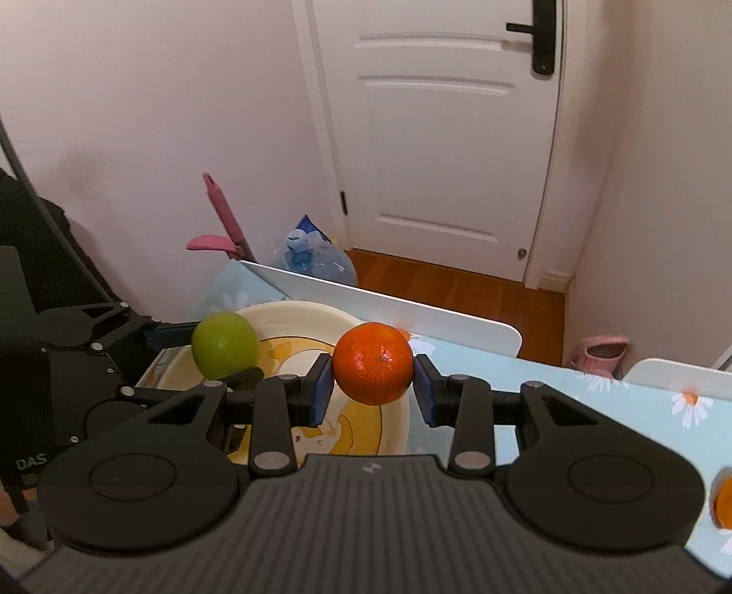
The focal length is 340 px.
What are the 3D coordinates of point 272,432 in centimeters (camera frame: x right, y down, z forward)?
(-2.1, 3.3, 6.7)

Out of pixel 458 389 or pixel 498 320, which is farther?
pixel 498 320

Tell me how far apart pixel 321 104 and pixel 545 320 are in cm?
114.4

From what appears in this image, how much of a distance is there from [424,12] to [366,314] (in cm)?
93.1

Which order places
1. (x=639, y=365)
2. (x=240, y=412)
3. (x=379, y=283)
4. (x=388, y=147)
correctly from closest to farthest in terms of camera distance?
(x=240, y=412) → (x=639, y=365) → (x=388, y=147) → (x=379, y=283)

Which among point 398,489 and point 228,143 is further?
point 228,143

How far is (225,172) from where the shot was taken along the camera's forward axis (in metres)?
0.839

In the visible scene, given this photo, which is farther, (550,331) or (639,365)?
(550,331)

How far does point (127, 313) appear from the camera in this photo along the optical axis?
19.3cm

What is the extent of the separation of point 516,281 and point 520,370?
1178 mm

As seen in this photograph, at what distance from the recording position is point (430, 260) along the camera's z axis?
1.433m

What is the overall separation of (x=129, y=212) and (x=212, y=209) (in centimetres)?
26.2

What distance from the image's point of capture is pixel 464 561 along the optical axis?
33mm

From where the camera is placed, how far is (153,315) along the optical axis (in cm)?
70.7

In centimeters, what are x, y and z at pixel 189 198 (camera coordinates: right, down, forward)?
(-45.1, -20.3, 74.6)

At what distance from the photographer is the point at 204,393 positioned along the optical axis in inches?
3.23

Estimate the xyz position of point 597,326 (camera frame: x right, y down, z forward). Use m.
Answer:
(0.625, 0.127, 0.786)

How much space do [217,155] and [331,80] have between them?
0.494 metres

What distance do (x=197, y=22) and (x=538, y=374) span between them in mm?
953

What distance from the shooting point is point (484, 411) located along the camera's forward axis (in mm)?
77

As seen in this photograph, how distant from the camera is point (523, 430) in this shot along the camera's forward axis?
0.255ft

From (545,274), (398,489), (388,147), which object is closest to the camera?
(398,489)

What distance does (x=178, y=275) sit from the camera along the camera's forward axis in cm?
76.6
